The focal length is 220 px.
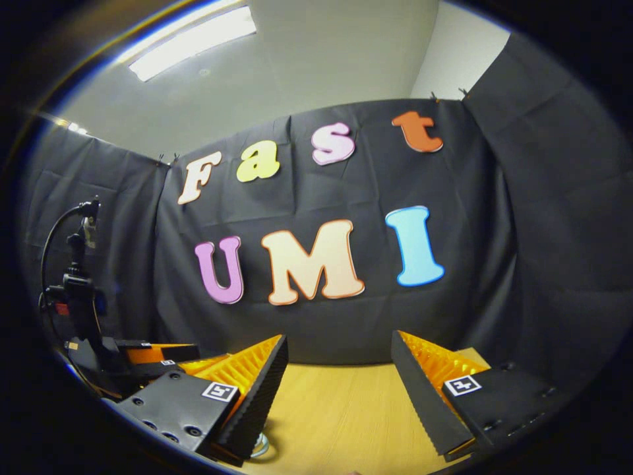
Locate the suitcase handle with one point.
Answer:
(258, 448)

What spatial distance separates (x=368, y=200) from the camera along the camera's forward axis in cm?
77.1

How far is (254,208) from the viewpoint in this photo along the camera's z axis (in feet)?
2.876

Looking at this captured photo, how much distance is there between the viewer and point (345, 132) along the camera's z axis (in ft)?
2.824

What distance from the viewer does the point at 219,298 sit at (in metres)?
0.815

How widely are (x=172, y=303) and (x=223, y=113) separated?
2209 mm

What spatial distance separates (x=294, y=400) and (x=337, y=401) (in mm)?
139

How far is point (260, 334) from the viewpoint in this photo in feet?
2.500

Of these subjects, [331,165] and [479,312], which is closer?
[479,312]

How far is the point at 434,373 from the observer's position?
2.94 inches

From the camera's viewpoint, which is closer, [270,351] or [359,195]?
[270,351]

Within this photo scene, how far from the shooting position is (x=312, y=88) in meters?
1.689

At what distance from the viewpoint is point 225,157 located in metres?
1.022

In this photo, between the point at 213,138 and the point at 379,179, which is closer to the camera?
the point at 379,179

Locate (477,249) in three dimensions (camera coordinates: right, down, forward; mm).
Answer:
(595, 45, 618)

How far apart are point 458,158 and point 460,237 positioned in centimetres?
41.7

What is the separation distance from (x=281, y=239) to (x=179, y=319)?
778 millimetres

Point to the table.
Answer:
[337,421]

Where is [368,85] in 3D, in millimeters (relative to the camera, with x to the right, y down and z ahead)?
(500, -1906, 1683)
